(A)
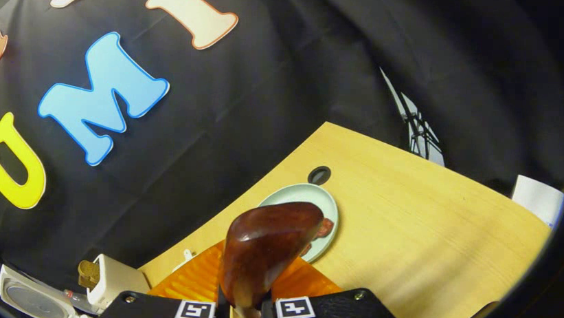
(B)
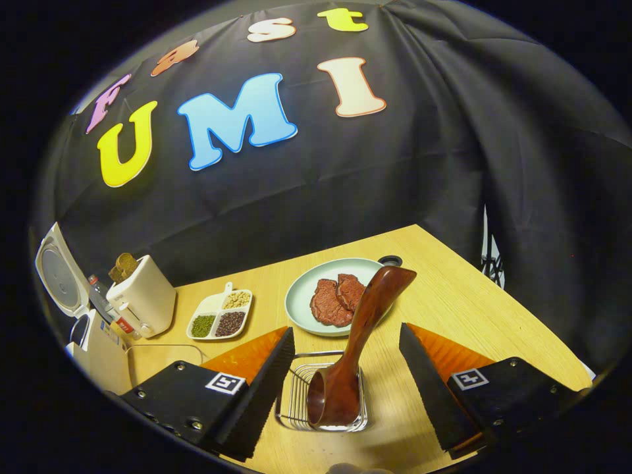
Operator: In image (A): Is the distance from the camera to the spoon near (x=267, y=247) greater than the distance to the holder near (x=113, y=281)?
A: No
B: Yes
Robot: A
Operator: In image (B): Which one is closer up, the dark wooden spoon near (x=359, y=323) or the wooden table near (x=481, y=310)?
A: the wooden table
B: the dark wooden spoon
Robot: B
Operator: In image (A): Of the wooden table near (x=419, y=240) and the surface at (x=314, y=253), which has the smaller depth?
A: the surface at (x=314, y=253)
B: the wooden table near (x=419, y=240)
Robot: B
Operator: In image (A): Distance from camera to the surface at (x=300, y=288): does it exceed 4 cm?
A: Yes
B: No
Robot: A
